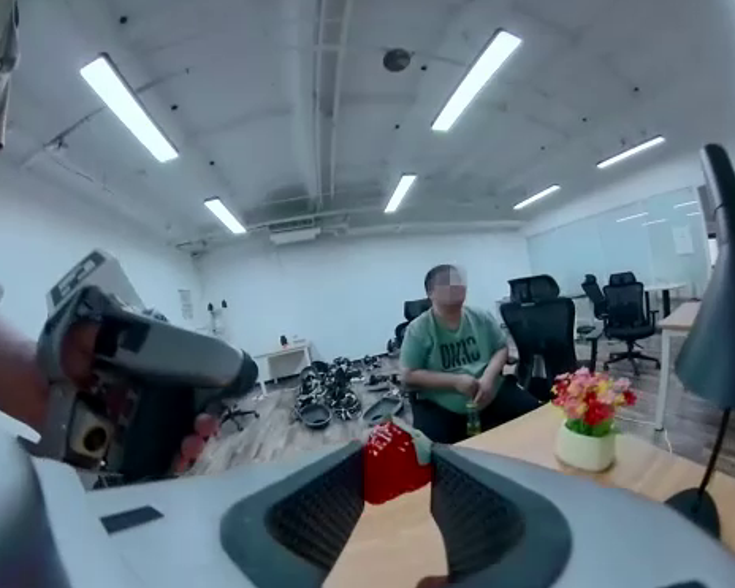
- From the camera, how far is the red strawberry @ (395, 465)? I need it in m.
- roughly 0.085m
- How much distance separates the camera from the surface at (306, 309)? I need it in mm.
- roughly 5044mm
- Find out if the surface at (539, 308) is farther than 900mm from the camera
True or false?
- true
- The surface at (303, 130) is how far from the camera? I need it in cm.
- roughly 268.8cm
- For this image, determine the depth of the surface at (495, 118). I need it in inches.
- roughly 116.7in
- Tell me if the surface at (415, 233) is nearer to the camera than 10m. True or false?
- true
